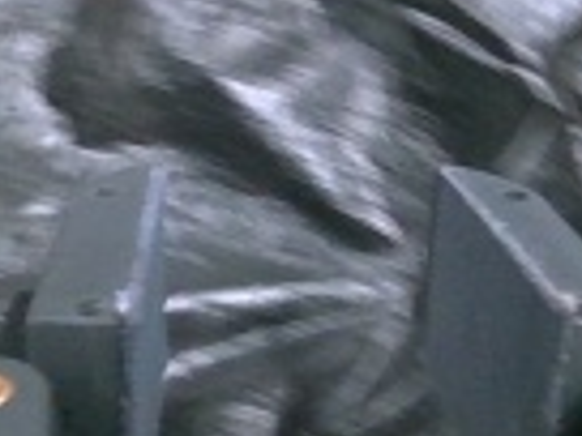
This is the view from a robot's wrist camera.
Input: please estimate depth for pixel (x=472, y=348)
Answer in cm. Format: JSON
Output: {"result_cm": 9.6}
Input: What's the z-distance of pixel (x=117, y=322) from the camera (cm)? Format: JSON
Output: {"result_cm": 7.5}
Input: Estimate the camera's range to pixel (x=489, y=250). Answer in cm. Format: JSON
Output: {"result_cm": 9.3}
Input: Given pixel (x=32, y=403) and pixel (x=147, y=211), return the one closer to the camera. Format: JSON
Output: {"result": "pixel (x=32, y=403)"}
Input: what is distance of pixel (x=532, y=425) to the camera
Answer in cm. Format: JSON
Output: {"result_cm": 8.3}
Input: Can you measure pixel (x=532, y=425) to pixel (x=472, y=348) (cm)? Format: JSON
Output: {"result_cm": 1.4}
